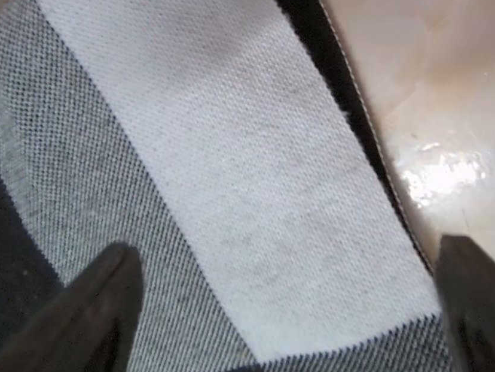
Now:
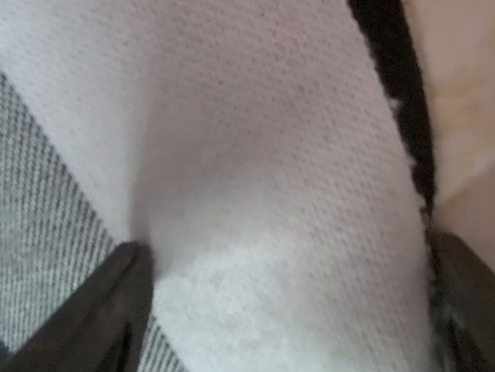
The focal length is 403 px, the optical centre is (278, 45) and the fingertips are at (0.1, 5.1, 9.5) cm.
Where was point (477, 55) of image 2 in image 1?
[392, 87]
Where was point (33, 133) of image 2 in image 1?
[129, 153]
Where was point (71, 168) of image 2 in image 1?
[152, 174]
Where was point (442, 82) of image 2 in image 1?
[375, 105]
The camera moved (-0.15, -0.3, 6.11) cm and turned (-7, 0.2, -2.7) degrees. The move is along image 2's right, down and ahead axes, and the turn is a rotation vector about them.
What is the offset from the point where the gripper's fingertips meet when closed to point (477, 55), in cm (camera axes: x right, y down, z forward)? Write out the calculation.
Same point in image 1: (392, 87)
Lens distortion: small
With the camera's turn undone = (392, 87) rotated by (7, -0.2, 2.7) degrees = (389, 43)
Parallax in x = 389 − 477 = -88 px
Pixels from centre = 389 − 278 = 111 px
Depth = (focal length × move right − pixels from centre × move ahead) ÷ parallax = (403 × (-0.15) − 111 × 6.11) ÷ (-88) = (-60.45 − 678.21) ÷ (-88) = -738.66 ÷ (-88) = 8.4 cm
Right of the camera = (x − centre x) × depth ÷ focal length = (477 − 278) × 8.4 ÷ 403 = 4.1 cm
Down from the camera = (y − centre y) × depth ÷ focal length = (55 − 45) × 8.4 ÷ 403 = 0.2 cm
From the fingertips = (right, down, depth) − fingertips = (4.1, 0.2, 8.4) − (0.1, 5.1, 9.5) = (4.0, -4.9, -1.1) cm
Between the fingers? no
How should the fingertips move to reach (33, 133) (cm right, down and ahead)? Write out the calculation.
Same point in image 1: (129, 153)
Lens distortion: small
With the camera's turn undone = (129, 153) rotated by (7, -0.2, 2.7) degrees = (127, 95)
Parallax in x = 127 − 33 = 94 px
Pixels from centre = 127 − 278 = -151 px
Depth = (focal length × move right − pixels from centre × move ahead) ÷ parallax = (403 × (-0.15) − (-151) × 6.11) ÷ 94 = (-60.45 − (-922.61)) ÷ 94 = 862.16 ÷ 94 = 9.2 cm
Right of the camera = (x − centre x) × depth ÷ focal length = (33 − 278) × 9.2 ÷ 403 = -5.6 cm
Down from the camera = (y − centre y) × depth ÷ focal length = (133 − 45) × 9.2 ÷ 403 = 2.0 cm
From the fingertips = (right, down, depth) − fingertips = (-5.6, 2.0, 9.2) − (0.1, 5.1, 9.5) = (-5.7, -3.1, -0.3) cm
Between the fingers? no
